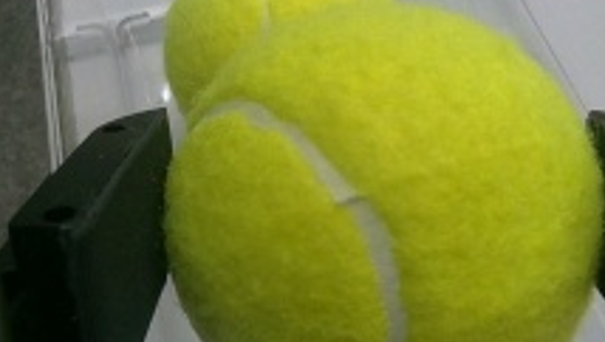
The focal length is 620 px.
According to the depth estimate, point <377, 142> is 0.080 m from the camera.
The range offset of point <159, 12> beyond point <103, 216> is 0.152 m.
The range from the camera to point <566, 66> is 0.218 m.
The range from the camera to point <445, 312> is 0.080 m.
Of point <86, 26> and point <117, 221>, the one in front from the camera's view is point <117, 221>.
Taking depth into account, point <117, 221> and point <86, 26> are 0.163 m apart.
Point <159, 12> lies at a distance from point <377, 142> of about 0.174 m.
